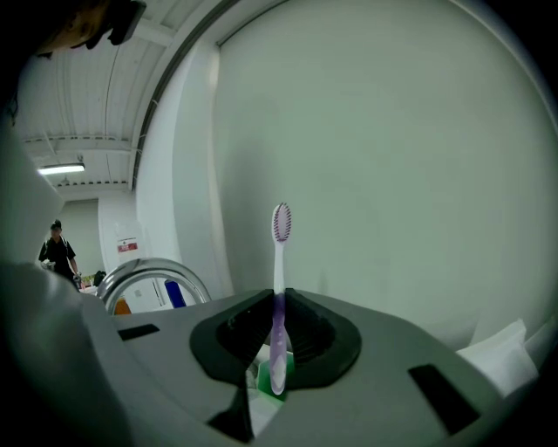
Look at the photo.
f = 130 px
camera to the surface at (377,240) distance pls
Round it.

It's about 22 centimeters away.

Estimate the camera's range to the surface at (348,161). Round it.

23 centimeters or so.

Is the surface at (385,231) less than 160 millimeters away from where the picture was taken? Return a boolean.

false

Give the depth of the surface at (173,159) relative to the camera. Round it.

34 centimeters.

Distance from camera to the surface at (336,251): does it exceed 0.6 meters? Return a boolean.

false

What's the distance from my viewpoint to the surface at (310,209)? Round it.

It's 28 centimeters away.

